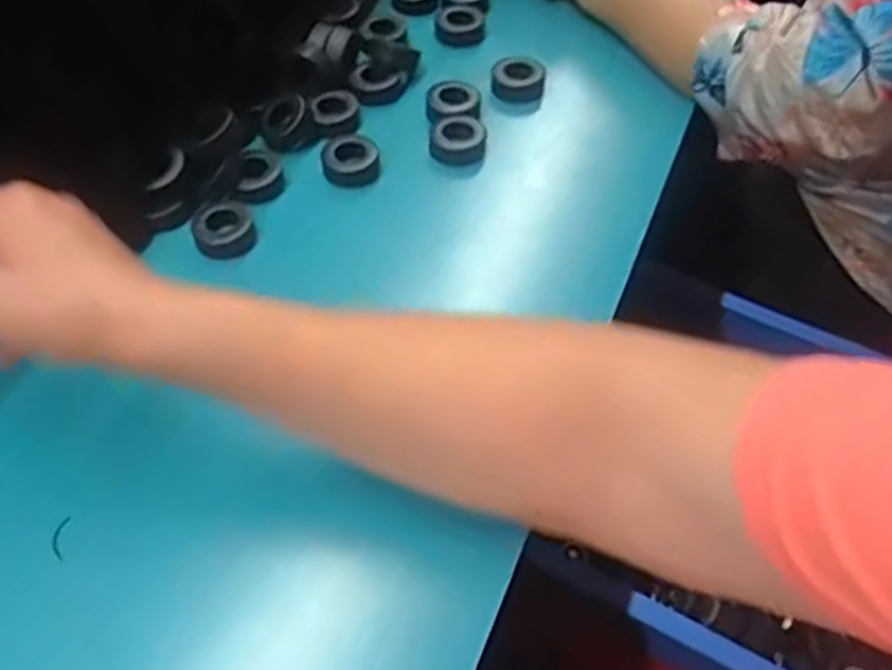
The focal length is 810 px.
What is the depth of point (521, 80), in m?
0.561
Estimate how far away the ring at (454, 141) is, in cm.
53.7
